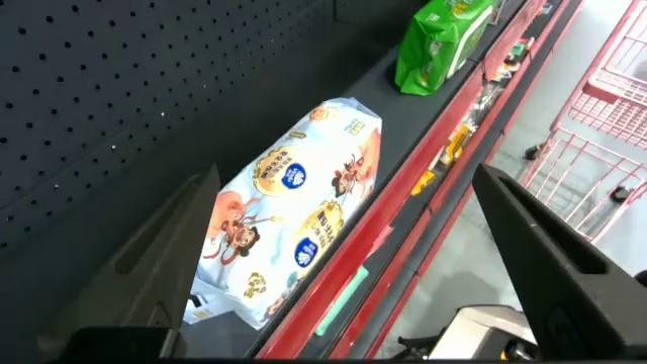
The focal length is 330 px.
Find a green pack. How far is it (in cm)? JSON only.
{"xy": [439, 46], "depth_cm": 43.4}
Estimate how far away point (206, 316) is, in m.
0.312
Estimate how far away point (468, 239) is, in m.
1.412
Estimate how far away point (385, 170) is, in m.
0.411
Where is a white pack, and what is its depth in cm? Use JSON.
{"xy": [293, 202], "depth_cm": 26.8}
